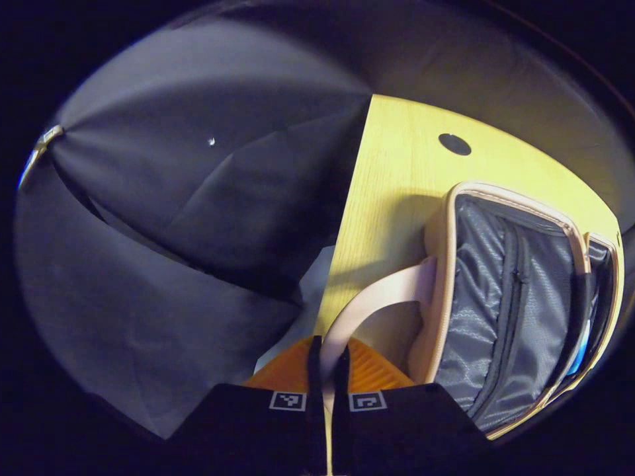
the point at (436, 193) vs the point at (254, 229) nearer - The point at (436, 193).
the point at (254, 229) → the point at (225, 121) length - 8.5 inches.
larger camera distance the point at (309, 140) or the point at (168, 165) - The point at (309, 140).
